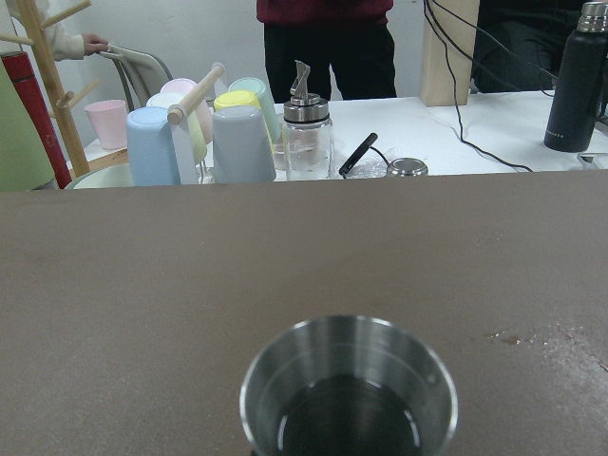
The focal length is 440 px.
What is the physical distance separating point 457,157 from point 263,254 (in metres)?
0.53

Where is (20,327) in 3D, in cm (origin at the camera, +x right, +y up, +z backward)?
(-19.0, -6.5, -29.4)

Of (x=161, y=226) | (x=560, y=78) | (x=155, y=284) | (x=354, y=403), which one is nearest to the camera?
(x=354, y=403)

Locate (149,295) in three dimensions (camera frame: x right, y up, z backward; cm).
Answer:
(-11.1, -4.7, -31.6)

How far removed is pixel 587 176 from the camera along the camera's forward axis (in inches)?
17.12

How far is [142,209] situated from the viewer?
429 millimetres

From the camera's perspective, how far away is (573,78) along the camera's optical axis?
0.70 metres

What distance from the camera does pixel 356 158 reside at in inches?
27.12

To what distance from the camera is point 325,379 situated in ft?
0.40

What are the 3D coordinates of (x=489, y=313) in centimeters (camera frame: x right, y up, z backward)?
(11.8, -5.2, -28.1)

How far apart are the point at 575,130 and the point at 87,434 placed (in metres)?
0.80

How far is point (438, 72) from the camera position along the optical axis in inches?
38.19

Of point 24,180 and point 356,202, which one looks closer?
point 356,202

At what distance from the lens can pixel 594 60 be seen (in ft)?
2.19

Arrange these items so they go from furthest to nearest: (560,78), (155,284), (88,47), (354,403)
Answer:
(88,47) > (560,78) > (155,284) > (354,403)

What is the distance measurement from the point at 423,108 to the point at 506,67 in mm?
332

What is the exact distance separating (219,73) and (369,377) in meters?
0.60

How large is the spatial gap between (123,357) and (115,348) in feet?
0.04

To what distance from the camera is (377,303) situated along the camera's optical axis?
295mm

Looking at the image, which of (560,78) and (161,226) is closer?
(161,226)

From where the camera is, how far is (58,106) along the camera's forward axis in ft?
2.18

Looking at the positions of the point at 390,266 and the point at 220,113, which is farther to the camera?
the point at 220,113

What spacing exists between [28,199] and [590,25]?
0.80 metres
